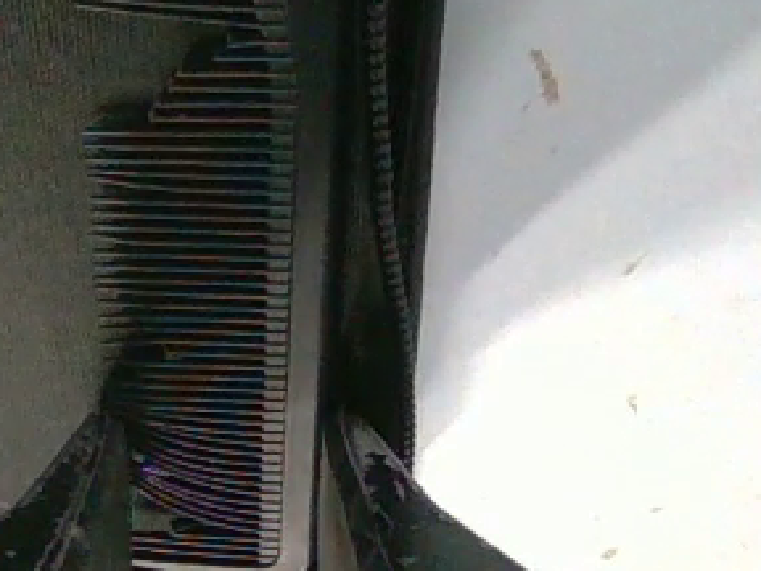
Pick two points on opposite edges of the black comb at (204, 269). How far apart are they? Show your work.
True size ≈ 2.5 cm
Edges: (98, 278), (312, 260)
Size in the image = √((312 - 98)² + (278 - 260)²) = 215 px
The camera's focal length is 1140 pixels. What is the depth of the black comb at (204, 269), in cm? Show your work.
Depth = focal length × true size / size in the image = 1140 × 2.5 / 215 = 13.3 cm
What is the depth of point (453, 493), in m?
0.170
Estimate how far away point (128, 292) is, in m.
0.134
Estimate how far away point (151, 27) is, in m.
0.116
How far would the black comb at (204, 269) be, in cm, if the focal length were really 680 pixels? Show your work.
Depth = focal length × true size / size in the image = 680 × 2.5 / 215 = 7.9 cm
